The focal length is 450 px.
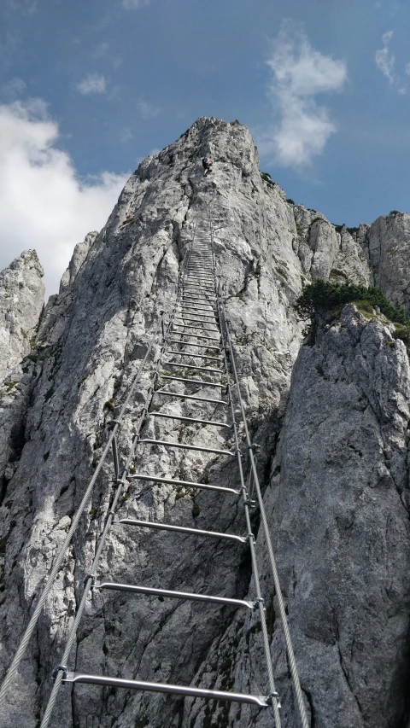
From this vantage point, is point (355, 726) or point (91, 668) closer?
point (355, 726)

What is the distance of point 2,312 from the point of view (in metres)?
52.3

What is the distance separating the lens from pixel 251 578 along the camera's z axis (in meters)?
15.1

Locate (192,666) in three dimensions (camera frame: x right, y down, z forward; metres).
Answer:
(-0.40, 9.79, 14.42)

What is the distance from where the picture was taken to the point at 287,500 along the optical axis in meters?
15.2

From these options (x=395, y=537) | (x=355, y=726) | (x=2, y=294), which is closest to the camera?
(x=355, y=726)

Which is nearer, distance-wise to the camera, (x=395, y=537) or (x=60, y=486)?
(x=395, y=537)

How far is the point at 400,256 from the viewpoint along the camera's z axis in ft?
174

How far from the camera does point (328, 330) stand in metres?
19.7

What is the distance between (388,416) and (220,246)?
22126mm

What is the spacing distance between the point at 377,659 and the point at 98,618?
9.03 metres

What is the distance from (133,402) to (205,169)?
30.2 m

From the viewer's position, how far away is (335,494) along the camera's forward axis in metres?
13.9

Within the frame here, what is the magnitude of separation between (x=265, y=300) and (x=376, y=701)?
2249 centimetres

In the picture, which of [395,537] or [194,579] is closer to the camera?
[395,537]

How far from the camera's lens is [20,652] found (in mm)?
6047

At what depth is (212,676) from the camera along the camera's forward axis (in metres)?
13.4

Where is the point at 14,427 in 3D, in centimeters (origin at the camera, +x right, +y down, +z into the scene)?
(-1245, 412, 2916)

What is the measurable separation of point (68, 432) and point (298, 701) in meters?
17.6

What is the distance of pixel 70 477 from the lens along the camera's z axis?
20266mm

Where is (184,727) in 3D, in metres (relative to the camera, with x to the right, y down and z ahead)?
(-0.59, 10.24, 12.58)

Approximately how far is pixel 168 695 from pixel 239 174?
1665 inches

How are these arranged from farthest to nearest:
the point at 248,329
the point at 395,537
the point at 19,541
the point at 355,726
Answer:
the point at 248,329 → the point at 19,541 → the point at 395,537 → the point at 355,726
